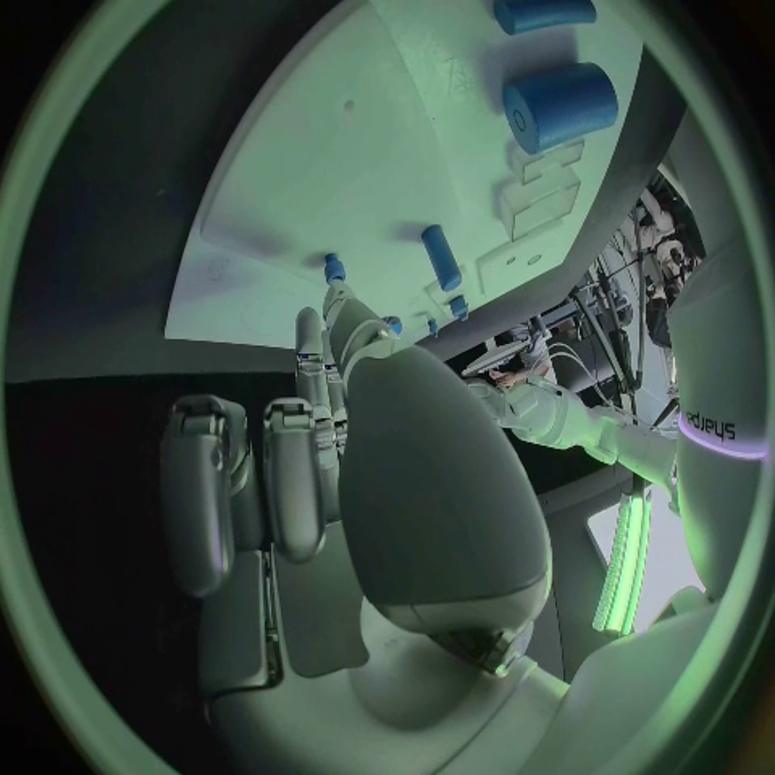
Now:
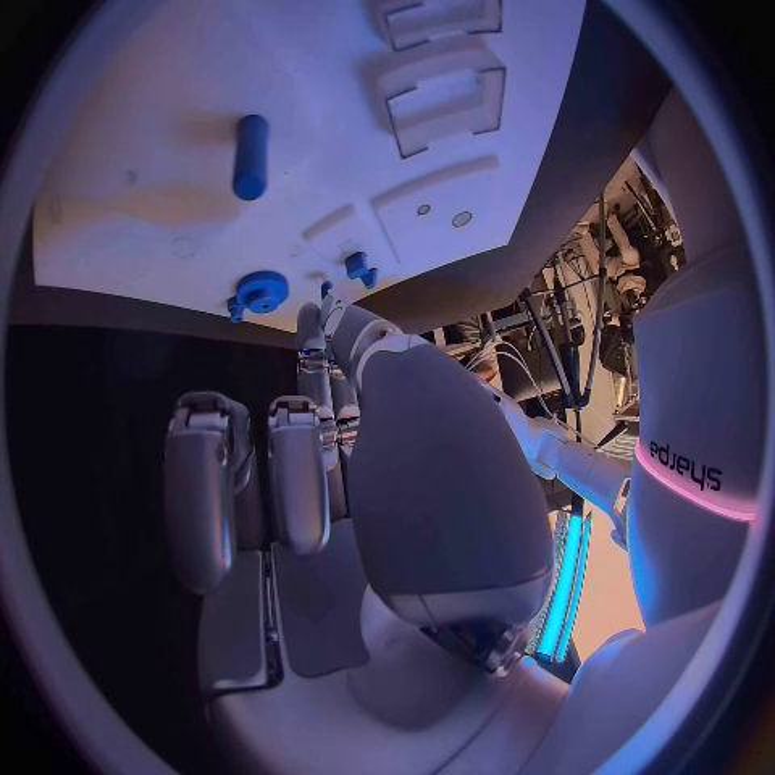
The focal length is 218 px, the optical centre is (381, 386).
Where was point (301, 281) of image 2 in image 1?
[409, 320]
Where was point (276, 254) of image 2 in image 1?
[400, 304]
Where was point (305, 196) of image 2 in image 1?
hidden
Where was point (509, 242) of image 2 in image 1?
[563, 261]
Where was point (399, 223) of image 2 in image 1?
[492, 271]
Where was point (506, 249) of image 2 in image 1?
[560, 266]
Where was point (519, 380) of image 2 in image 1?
[573, 372]
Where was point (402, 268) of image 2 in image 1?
[484, 298]
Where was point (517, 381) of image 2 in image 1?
[572, 374]
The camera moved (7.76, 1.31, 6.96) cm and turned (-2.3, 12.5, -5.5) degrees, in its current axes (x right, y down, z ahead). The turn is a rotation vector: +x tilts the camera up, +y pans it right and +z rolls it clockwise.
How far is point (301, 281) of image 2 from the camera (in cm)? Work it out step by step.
In image 1: (409, 320)
Lens distortion: too large to triangulate
Depth ≈ 24.1 cm
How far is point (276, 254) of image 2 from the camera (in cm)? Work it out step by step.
In image 1: (400, 304)
Lens distortion: too large to triangulate
Depth ≈ 18.3 cm
